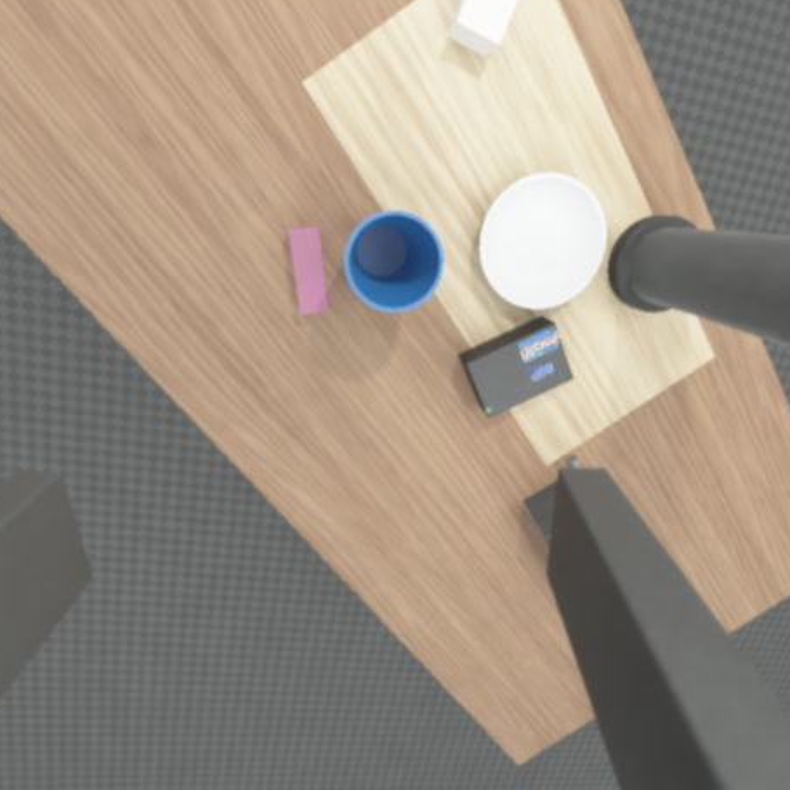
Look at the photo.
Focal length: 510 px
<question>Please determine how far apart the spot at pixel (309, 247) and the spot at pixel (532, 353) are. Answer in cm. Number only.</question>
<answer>21.8</answer>
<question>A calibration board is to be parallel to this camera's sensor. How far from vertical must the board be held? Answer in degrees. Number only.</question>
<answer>69</answer>
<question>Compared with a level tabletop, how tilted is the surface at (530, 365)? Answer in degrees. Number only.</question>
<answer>0</answer>
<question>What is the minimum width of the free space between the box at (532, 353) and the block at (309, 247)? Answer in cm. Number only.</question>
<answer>13.0</answer>
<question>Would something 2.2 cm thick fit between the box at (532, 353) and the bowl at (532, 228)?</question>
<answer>No.</answer>
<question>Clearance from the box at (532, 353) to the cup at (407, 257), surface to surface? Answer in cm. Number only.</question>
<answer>9.3</answer>
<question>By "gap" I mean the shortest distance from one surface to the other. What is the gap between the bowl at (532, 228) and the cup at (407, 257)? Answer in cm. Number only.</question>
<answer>5.6</answer>
